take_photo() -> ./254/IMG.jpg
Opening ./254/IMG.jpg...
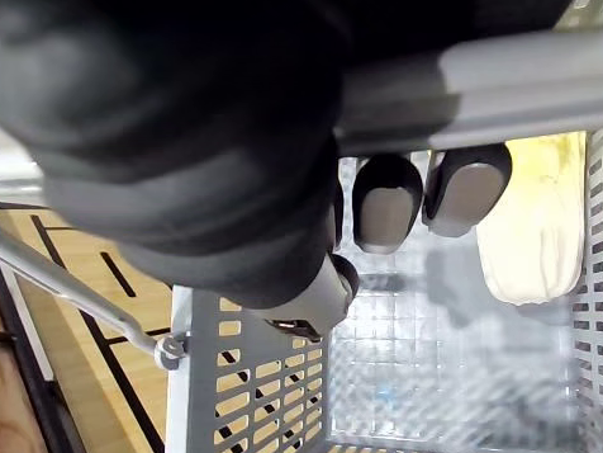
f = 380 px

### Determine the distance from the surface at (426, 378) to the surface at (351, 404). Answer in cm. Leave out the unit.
6.7

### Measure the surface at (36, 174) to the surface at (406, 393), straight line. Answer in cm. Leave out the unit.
29.9

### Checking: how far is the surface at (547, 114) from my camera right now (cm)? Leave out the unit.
6.3

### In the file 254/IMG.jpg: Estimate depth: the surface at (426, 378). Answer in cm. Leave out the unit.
30.3

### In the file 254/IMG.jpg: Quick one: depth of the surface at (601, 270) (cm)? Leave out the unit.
23.4

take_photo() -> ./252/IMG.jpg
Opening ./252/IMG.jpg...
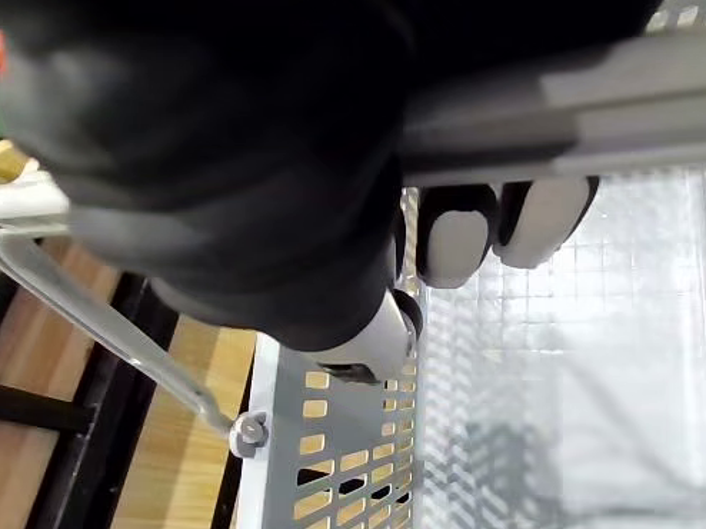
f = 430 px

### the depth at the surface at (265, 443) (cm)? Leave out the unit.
17.2

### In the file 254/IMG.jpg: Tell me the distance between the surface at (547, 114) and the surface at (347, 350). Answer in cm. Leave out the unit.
29.2

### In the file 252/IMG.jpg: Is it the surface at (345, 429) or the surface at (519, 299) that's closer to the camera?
surface at (345, 429)

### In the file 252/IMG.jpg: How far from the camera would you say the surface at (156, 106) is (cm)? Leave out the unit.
4.3

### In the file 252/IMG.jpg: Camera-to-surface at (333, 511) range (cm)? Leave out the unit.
20.9

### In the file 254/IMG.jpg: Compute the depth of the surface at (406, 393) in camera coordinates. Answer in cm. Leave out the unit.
30.4

